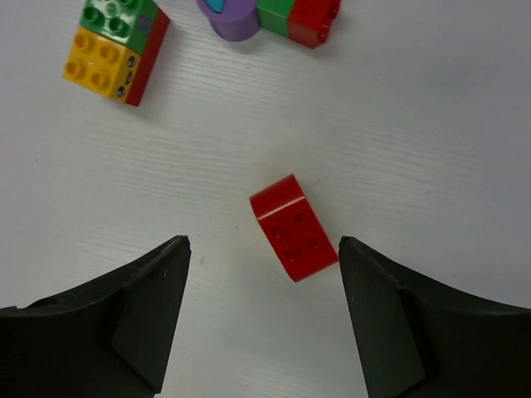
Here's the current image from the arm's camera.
If every pixel's y is replaced by the image height minus y, which side of the joined orange-yellow studded plastic brick seen at (102, 65) does the red lego seen at (288, 221) land on, left or right?
A) left
B) right
Answer:
B
Camera's-eye view: which sideways move, right or left, would carry the gripper clear of the joined orange-yellow studded plastic brick seen at (102, 65)?
A) right
B) left
Answer:
A
If the green brick seen at (124, 21) and the red lego seen at (288, 221) exchange spots in this image, where does the green brick seen at (124, 21) sit relative to the red lego seen at (288, 221), left or right?
A) left
B) right
Answer:
B
Is a leftward sweep from the image centre the one that risks meeting the green brick seen at (124, 21)?
A) yes
B) no
Answer:
A
Which of the red lego seen at (288, 221) or the green brick seen at (124, 21) has the larger y coordinate if y increases upward in the image?
A) the red lego
B) the green brick
Answer:
B
If the photo were read like a map with north at the top, which of the joined orange-yellow studded plastic brick seen at (102, 65) or the red lego seen at (288, 221) would be further north?
A) the red lego
B) the joined orange-yellow studded plastic brick
Answer:
B
